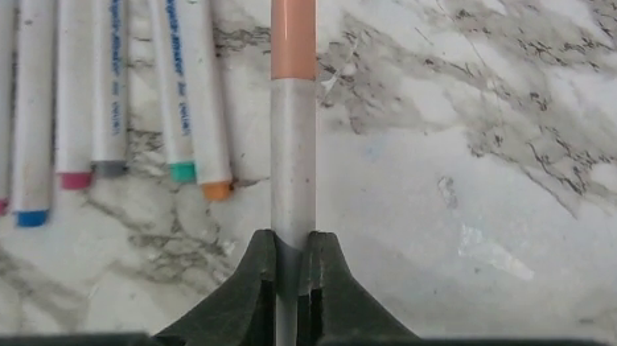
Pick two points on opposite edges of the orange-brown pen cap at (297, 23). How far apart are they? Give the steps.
Actual size ≈ 1.2 cm
Edge pixels: (271, 23), (315, 23)
Size in the image = 315 - 271 = 44 px
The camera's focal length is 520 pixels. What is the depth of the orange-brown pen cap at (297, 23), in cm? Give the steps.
Distance from the camera = focal length * actual size / size in the image = 520 * 1.2 / 44 = 14.2 cm
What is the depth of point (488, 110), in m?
0.198
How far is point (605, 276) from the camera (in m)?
0.196
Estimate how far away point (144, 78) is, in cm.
20.7
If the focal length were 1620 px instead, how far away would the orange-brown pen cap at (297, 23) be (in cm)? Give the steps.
Distance from the camera = focal length * actual size / size in the image = 1620 * 1.2 / 44 = 44.2 cm
